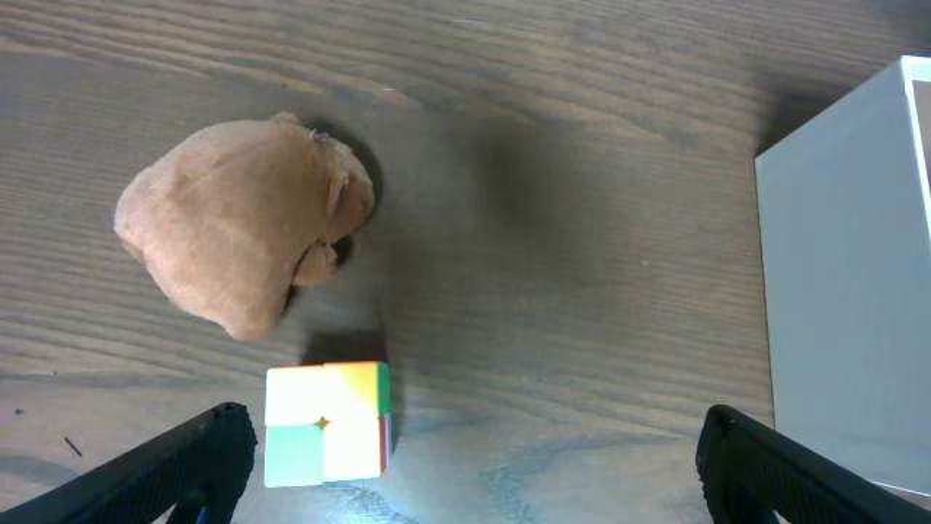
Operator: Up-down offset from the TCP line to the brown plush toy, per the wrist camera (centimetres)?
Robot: Up 0.7 centimetres
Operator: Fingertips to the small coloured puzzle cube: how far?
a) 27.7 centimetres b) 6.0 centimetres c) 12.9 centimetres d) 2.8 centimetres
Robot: c
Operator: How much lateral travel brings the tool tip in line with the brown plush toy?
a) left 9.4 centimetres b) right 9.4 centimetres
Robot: a
